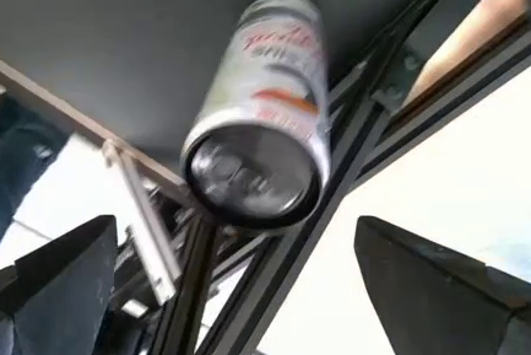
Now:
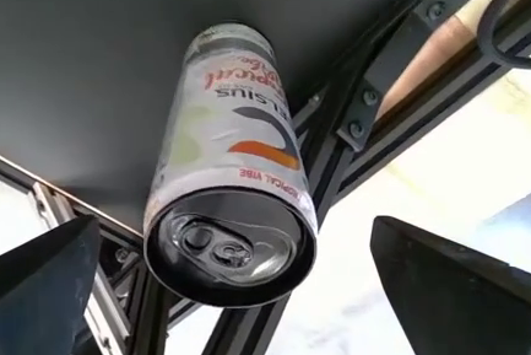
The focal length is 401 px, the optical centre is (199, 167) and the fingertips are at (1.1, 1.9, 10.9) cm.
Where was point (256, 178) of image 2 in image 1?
[272, 118]
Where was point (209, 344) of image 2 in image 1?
[239, 284]
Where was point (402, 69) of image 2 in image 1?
[449, 33]
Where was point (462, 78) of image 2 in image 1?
[516, 46]
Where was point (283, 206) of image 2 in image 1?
[295, 145]
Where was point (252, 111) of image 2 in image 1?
[281, 67]
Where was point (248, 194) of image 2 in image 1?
[265, 133]
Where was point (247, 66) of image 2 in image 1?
[285, 31]
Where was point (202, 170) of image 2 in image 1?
[228, 109]
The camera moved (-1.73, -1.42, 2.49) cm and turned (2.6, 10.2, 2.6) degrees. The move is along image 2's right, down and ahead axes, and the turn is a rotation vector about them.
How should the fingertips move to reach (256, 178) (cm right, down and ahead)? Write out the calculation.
In image 1: (272, 118)
Lens distortion: small
With the camera's turn undone = (272, 118) rotated by (-2.6, -10.2, -2.6) degrees = (198, 135)
Shift in x = 198 − 256 = -58 px
Pixels from centre = 198 − 199 = -1 px
Depth = (focal length × move right − pixels from centre × move ahead) / shift = (401 × (-1.73) − (-1) × 2.49) / (-58) = (-693.73 − (-2.49)) / (-58) = -691.24 / (-58) = 11.9 cm
Right of the camera = (x − centre x) × depth / focal length = (256 − 199) × 11.9 / 401 = 1.7 cm
Down from the camera = (y − centre y) × depth / focal length = (178 − 167) × 11.9 / 401 = 0.3 cm
Offset = (right, down, depth) − fingertips = (1.7, 0.3, 11.9) − (1.1, 1.9, 10.9) = (0.6, -1.6, 1.0) cm
Between the fingers? maybe
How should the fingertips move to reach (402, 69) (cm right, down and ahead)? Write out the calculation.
In image 1: (449, 33)
Lens distortion: small
With the camera's turn undone = (449, 33) rotated by (-2.6, -10.2, -2.6) degrees = (351, 55)
Shift in x = 351 − 402 = -51 px
Pixels from centre = 351 − 199 = 152 px
Depth = (focal length × move right − pixels from centre × move ahead) / shift = (401 × (-1.73) − 152 × 2.49) / (-51) = (-693.73 − 378.48) / (-51) = -1072.21 / (-51) = 21.0 cm
Right of the camera ≈ 10.8 cm
Down from the camera ≈ -5.2 cm
Offset = (right, down, depth) − fingertips = (10.8, -5.2, 21.0) − (1.1, 1.9, 10.9) = (9.7, -7.1, 10.1) cm
Between the fingers? no
